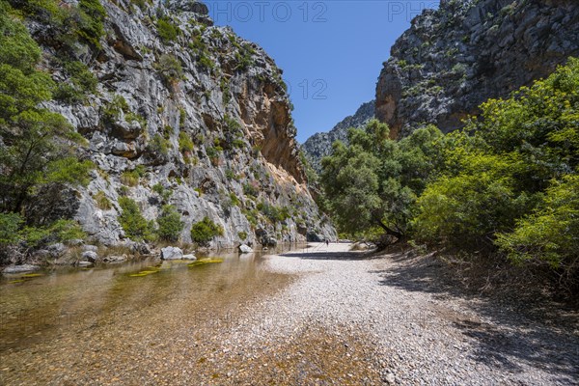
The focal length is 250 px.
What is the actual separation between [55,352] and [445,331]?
28.3 ft

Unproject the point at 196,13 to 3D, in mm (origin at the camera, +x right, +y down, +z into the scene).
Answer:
(-22786, -43802, 61219)

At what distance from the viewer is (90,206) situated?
19438 mm

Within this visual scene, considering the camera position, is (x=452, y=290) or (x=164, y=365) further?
(x=452, y=290)

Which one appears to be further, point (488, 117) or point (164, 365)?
point (488, 117)

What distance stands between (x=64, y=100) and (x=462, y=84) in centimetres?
6434

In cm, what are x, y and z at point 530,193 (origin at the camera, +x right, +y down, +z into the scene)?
(820, 2, 852)

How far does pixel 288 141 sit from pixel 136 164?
47836 millimetres

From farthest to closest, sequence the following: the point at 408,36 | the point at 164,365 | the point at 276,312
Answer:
the point at 408,36, the point at 276,312, the point at 164,365

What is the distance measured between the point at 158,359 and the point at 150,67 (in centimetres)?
4098

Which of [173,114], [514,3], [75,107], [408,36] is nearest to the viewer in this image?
[75,107]

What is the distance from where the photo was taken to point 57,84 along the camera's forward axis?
22.9 m

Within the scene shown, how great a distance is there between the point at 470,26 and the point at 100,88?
244 ft

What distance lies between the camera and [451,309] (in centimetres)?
739

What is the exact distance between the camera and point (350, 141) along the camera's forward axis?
2762 centimetres

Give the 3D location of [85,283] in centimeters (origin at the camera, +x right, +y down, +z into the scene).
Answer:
(-932, 412, 1142)

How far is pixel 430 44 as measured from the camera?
6372cm

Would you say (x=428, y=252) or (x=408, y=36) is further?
(x=408, y=36)

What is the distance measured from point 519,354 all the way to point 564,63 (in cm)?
5230

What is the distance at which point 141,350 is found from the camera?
209 inches

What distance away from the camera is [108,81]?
29.5m

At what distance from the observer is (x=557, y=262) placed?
5762 millimetres

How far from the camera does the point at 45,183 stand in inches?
637
